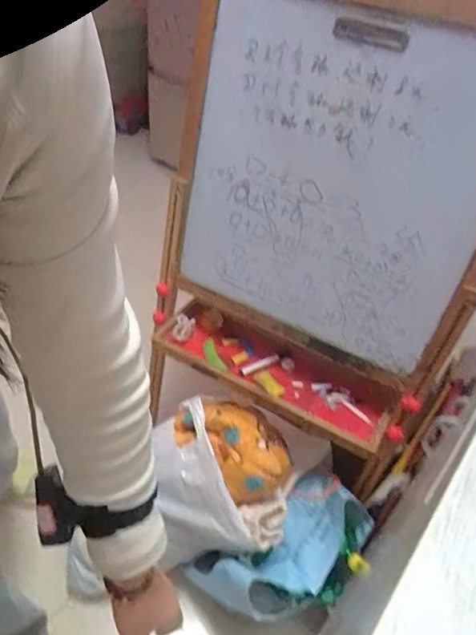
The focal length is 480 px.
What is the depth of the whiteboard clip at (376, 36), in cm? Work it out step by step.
Opposite edges: (333, 26), (408, 42)
True size ≈ 12.0 cm
Apparent size = √((408 − 333)² + (42 − 26)²) = 77 px
Depth = focal length × true size / apparent size = 480 × 12.0 / 77 = 74.8 cm
